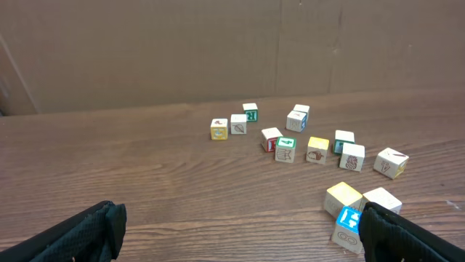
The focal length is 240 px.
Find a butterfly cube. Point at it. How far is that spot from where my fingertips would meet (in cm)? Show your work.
Where the fingertips would meet: at (231, 215), depth ≈ 9.5 cm
Butterfly cube: at (391, 160), depth ≈ 33.5 cm
Ahead = object depth − fingertip depth = 33.5 − 9.5 = 24.0 cm
Right of the fingertips ≈ 22.6 cm
Down from the fingertips ≈ 0.7 cm
Distance = √(ahead² + right² + down²) = √(24.0² + 22.6² + 0.7²) = 33.0 cm
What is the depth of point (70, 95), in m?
0.62
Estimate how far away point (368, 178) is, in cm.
34.6
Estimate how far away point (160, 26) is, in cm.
54.5
